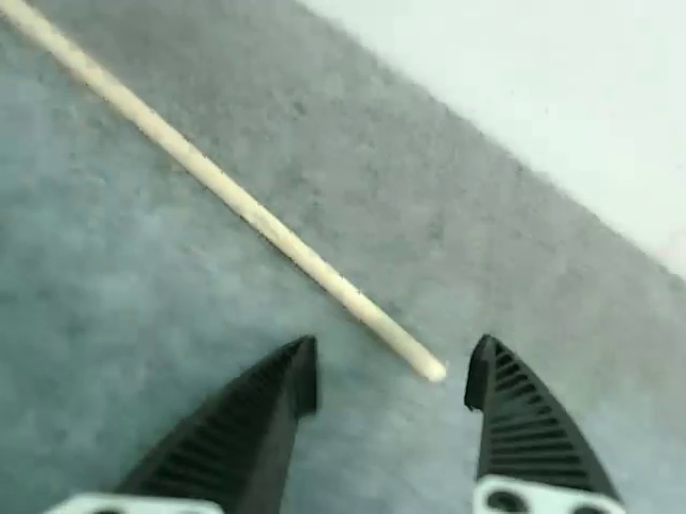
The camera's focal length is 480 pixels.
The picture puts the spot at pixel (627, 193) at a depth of 26.2 centimeters.
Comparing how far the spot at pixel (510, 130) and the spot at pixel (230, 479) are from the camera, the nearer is the spot at pixel (230, 479).
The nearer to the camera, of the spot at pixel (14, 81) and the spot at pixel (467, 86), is the spot at pixel (14, 81).
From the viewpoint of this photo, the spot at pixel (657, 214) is 26.9 centimeters away.
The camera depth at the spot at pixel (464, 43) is 22.7 centimeters.
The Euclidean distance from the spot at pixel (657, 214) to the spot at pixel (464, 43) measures 14.5 centimeters.
